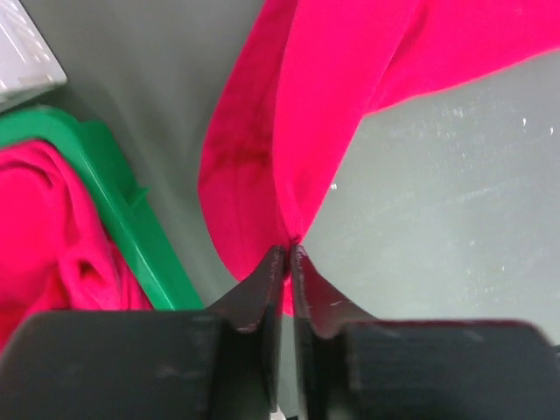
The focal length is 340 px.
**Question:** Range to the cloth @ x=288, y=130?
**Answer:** 17.1 cm

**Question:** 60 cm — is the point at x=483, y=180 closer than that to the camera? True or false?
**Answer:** true

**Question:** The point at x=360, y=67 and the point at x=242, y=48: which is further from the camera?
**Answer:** the point at x=242, y=48

